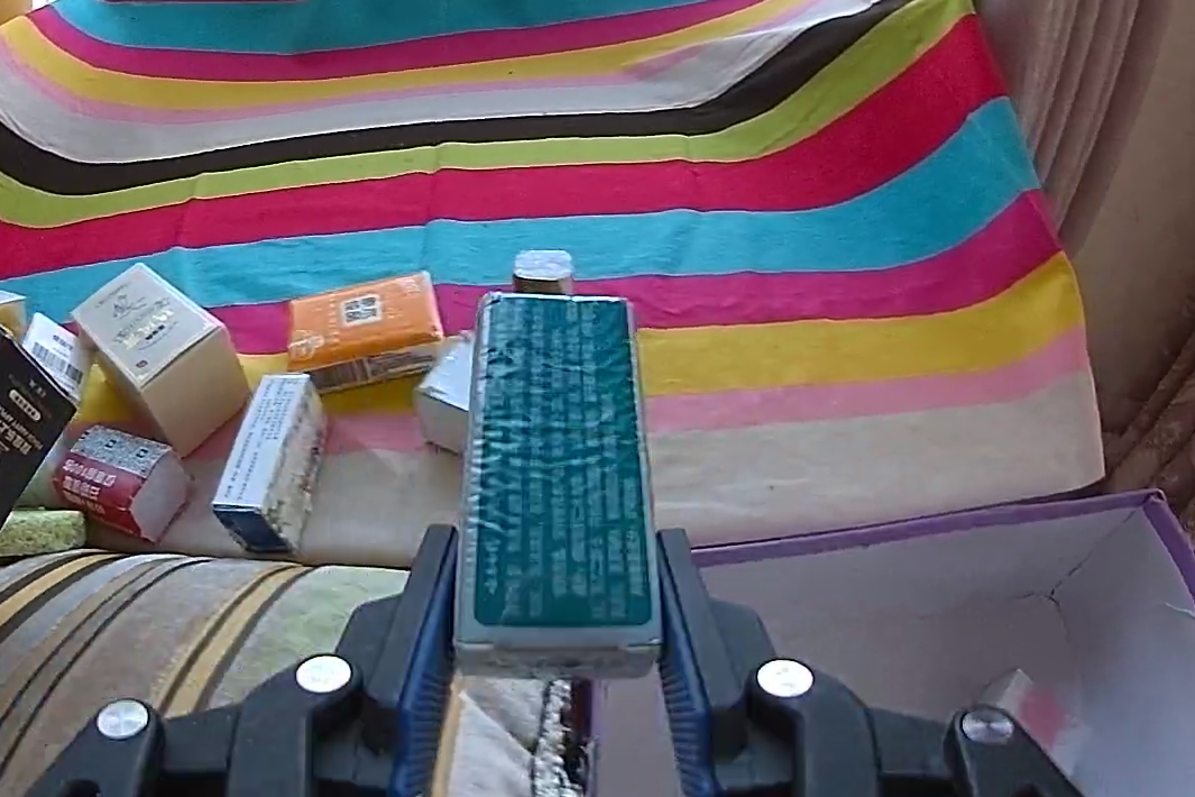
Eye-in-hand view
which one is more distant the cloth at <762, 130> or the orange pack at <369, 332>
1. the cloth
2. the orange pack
1
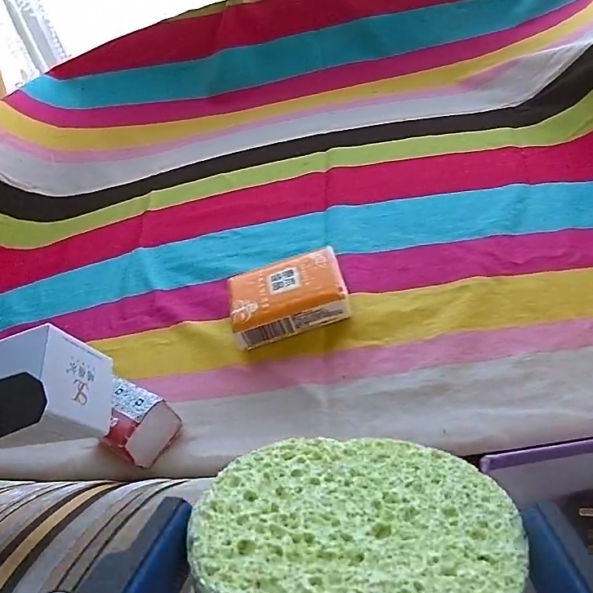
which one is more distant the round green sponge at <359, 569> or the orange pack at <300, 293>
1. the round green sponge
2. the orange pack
2
